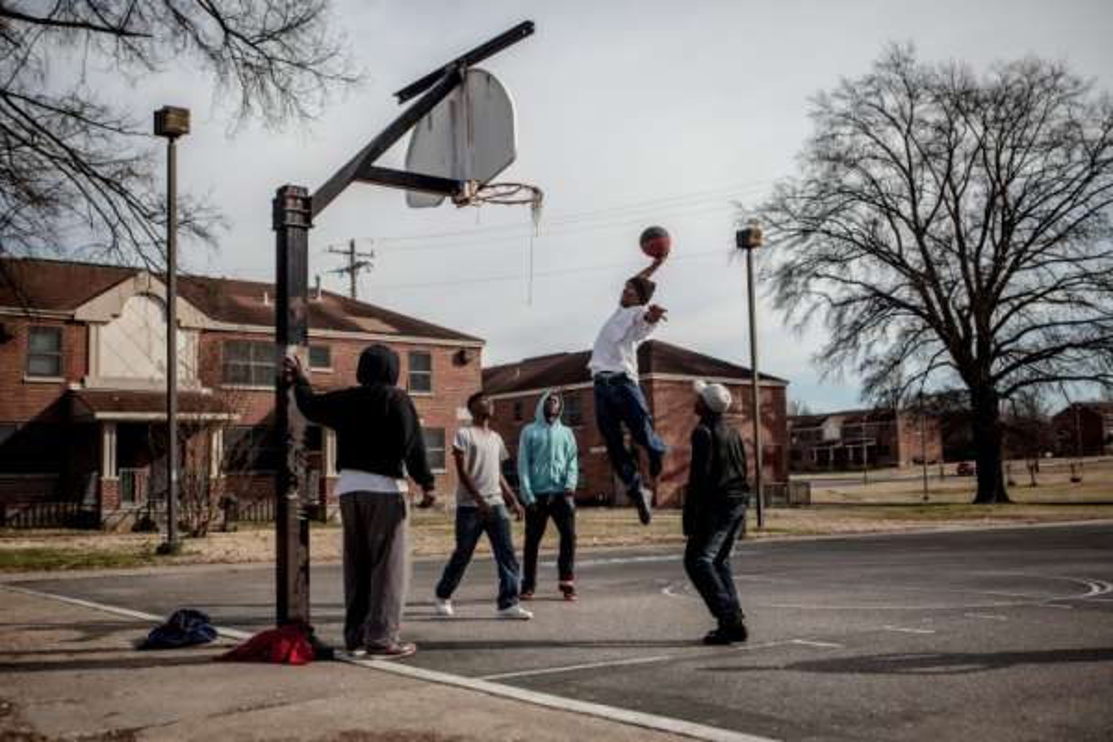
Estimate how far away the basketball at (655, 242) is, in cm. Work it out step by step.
Edges: (654, 225), (654, 259)
True span ≈ 22.5 cm
Span in pixels = 259 − 225 = 34 px
Focal length ≈ 1060 px
Distance = focal length × true span ÷ span in pixels = 1060 × 22.5 ÷ 34 = 701.5 cm
